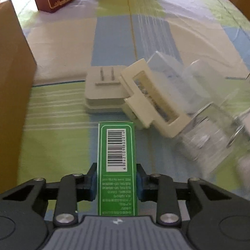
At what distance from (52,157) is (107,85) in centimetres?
10.8

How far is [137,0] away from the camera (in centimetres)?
35.9

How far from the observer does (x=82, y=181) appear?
0.105m

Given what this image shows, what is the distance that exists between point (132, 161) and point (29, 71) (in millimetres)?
201

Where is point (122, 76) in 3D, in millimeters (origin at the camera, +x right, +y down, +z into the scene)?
(-3, -49, 176)

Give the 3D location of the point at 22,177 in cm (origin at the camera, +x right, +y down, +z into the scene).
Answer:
(-12.1, 6.2, 17.9)

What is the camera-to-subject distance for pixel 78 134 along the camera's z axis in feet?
0.679

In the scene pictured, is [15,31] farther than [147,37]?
No

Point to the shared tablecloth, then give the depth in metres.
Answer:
(64, 105), 0.224 metres

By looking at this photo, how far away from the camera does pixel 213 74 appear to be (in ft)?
0.835

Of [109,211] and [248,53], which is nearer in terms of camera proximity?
[109,211]

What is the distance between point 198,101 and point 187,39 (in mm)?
159

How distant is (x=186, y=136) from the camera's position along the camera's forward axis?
18.4 cm

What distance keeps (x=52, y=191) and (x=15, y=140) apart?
13.0cm

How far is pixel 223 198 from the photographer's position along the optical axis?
0.242 feet

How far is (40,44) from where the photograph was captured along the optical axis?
0.919ft

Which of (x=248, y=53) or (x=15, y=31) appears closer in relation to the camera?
(x=15, y=31)

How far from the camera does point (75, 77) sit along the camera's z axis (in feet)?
0.804
